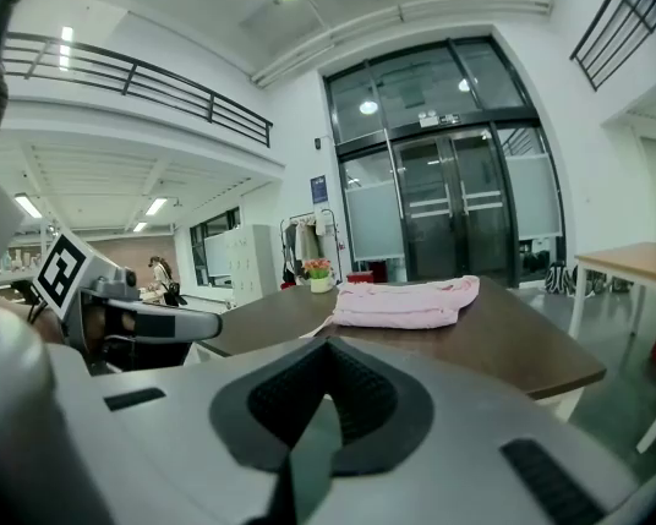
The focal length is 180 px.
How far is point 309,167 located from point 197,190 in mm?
2678

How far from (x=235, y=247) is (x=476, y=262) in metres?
4.238

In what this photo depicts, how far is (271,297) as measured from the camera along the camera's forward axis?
1.030 metres

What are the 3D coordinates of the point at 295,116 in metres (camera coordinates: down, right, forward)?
(-2.798, -0.628, 2.920)

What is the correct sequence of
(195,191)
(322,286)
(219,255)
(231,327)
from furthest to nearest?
(219,255), (195,191), (322,286), (231,327)

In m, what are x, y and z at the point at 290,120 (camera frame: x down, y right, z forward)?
(-2.765, -0.733, 2.981)

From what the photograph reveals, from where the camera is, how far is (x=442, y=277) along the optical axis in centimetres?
257.5

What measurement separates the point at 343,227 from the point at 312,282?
210.5cm

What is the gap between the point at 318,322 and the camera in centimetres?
63.5

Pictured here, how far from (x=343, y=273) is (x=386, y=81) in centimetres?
361.1

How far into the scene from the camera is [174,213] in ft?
14.991

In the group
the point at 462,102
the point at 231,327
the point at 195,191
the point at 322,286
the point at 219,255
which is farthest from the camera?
the point at 219,255

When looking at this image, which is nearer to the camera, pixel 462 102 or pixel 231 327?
pixel 231 327

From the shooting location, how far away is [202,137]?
1.815 metres

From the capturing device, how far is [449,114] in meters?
1.986

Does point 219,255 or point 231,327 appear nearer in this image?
point 231,327

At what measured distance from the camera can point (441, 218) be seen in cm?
244.7

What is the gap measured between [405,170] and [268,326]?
291.8 centimetres

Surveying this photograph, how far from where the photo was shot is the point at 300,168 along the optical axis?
305.3 centimetres

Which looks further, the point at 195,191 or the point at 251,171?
the point at 195,191

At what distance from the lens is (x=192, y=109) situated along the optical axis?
5.845 ft

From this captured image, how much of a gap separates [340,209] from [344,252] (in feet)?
2.355

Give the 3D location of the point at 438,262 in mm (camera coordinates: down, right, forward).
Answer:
(18, 1684, 2568)
